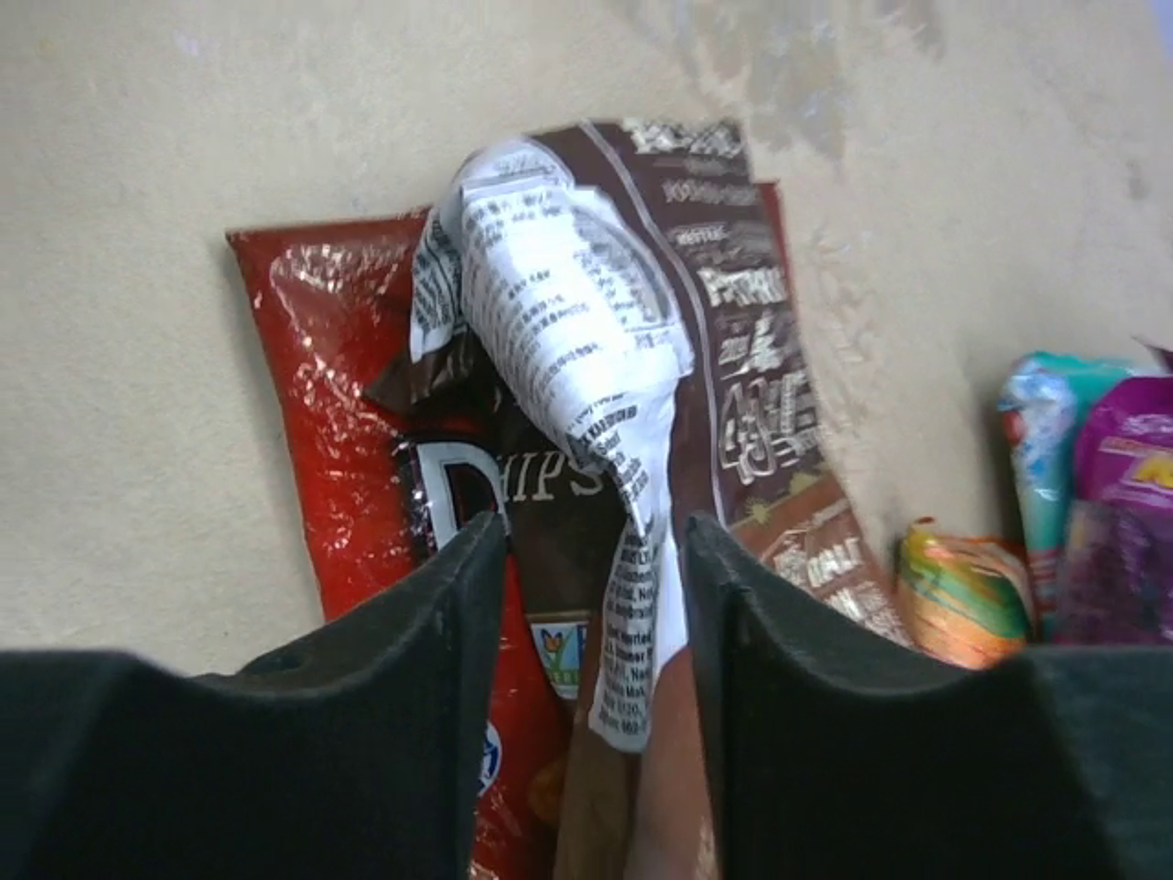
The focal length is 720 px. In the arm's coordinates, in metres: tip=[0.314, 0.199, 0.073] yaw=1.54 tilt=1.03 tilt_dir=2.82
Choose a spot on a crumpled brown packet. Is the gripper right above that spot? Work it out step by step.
Crumpled brown packet: pixel (734, 367)
Going straight down, the gripper lands at: (593, 526)
Offset right in the image ≈ 0.048 m
Offset up in the image ≈ 0.039 m
Image right, in the arm's axes = (cos(yaw), sin(yaw)) = (cos(1.54), sin(1.54)) = (0.031, 1.000)
Image up, in the arm's axes = (-sin(yaw), cos(yaw)) = (-1.000, 0.031)
Move = offset right × image right + offset up × image up = 0.048 × (0.031, 1.000) + 0.039 × (-1.000, 0.031) = (-0.038, 0.049) m
New position = tip + move = (0.314, 0.199) + (-0.038, 0.049) = (0.276, 0.248) m
Distance to move = √((-0.038)² + 0.049²) = 0.062 m
Lined up (within 0.02 m)? 0.062 ≥ 0.02, so no
